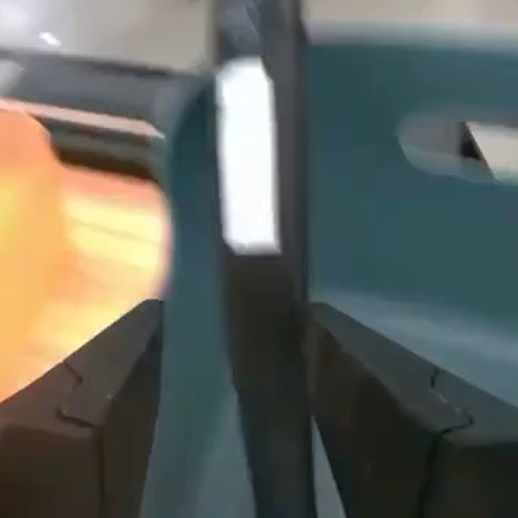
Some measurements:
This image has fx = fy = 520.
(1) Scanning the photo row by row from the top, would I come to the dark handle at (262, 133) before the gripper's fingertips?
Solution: Yes.
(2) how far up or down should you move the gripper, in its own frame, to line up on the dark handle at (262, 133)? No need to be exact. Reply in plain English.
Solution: Offset is 4cm up.
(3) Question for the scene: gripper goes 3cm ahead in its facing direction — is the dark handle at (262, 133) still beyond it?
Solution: No
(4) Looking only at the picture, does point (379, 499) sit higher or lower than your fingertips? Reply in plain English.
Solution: Point (379, 499) is lower in the picture.
